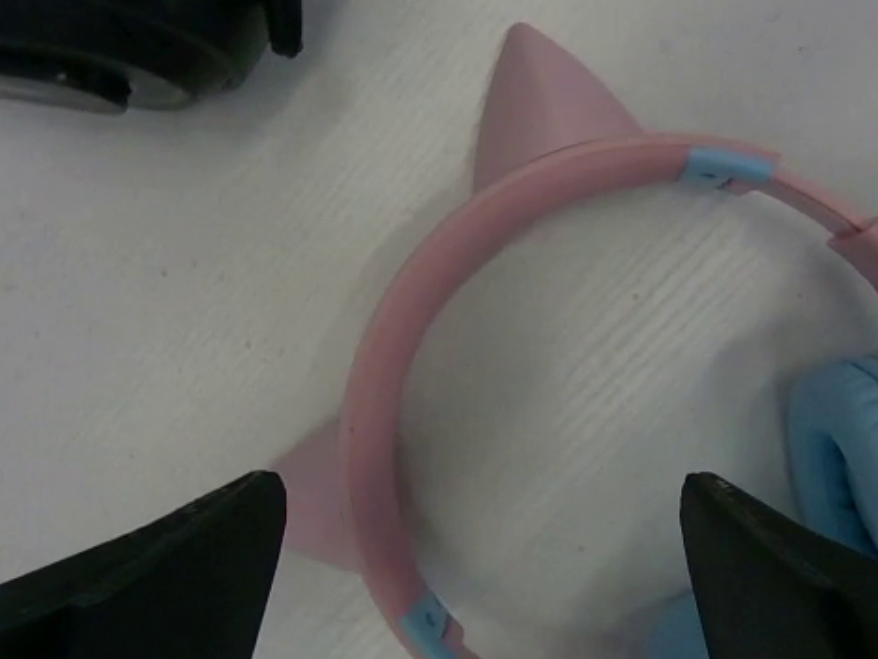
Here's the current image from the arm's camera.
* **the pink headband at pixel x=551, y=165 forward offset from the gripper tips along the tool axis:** 86 millimetres
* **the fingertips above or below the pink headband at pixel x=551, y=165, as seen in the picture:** below
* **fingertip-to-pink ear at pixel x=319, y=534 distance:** 102 millimetres
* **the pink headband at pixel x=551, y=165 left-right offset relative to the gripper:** 17 millimetres to the right
